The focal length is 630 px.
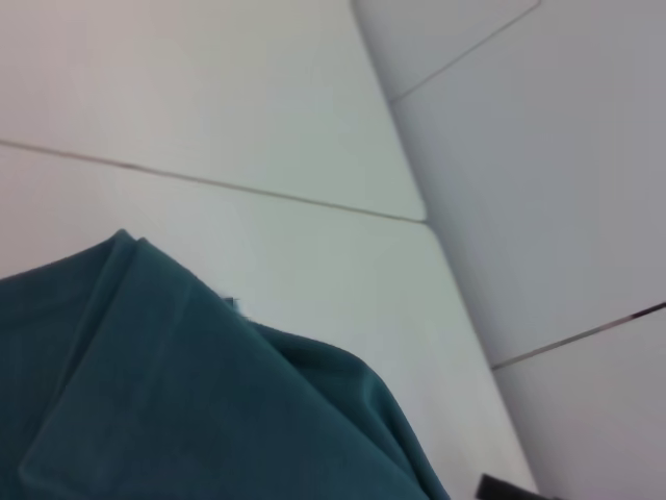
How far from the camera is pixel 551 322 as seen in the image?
758 millimetres

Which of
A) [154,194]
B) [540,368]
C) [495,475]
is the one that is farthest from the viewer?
[540,368]

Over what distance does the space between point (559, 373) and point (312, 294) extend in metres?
0.371

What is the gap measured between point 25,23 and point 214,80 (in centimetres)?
17.5

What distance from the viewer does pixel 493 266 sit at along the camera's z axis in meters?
0.798

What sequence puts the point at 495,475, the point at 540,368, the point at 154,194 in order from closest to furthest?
the point at 154,194
the point at 495,475
the point at 540,368

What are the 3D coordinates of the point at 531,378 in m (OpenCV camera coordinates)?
(0.247, 0.150, 0.770)

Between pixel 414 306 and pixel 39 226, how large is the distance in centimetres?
41.4

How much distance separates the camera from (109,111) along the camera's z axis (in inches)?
17.50

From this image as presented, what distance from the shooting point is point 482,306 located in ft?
2.639

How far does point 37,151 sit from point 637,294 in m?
0.616

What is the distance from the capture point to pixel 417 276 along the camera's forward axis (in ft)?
2.350

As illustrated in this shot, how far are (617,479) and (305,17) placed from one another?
646 millimetres

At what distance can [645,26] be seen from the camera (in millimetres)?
700

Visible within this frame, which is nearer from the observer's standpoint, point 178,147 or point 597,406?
point 178,147

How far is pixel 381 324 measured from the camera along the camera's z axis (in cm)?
60.7

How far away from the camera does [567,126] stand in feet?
2.455

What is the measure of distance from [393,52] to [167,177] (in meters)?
0.522

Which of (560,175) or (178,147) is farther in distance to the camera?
(560,175)

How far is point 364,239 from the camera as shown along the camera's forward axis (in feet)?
2.151

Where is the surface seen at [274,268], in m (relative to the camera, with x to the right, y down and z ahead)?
(-0.042, 0.011, 0.514)

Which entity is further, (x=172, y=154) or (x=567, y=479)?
(x=567, y=479)

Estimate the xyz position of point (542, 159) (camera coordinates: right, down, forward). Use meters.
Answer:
(0.259, -0.113, 0.764)
